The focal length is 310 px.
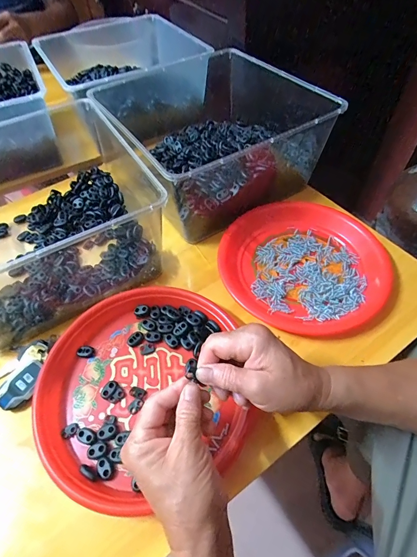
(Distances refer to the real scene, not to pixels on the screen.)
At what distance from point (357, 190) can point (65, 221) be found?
41.97 inches

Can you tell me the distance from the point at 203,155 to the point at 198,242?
0.437 ft

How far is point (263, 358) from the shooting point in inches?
10.12

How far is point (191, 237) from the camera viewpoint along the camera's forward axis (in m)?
0.484

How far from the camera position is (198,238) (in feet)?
1.594

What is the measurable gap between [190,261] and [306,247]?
179mm

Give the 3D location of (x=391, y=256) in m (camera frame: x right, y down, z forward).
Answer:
(0.269, -0.032, 0.463)

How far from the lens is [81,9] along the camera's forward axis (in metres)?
1.514

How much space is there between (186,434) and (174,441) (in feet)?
0.034

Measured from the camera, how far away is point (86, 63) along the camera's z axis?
2.737 feet

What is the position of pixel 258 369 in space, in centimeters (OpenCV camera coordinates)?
(4.1, 7.5, 25.8)

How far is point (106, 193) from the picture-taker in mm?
538

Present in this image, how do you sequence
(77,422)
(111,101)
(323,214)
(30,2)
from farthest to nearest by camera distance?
(30,2) > (111,101) > (323,214) > (77,422)

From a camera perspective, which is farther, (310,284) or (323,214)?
(323,214)

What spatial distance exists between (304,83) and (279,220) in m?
0.222

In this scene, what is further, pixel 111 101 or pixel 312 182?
pixel 312 182

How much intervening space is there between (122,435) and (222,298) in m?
0.207

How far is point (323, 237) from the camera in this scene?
1.631ft

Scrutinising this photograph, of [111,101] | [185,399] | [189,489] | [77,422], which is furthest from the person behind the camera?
[111,101]

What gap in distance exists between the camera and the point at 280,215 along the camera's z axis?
1.671ft

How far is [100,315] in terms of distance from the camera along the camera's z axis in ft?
1.346

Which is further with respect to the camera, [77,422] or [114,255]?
[114,255]

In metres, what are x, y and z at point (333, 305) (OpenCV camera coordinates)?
(0.164, 0.035, 0.413)
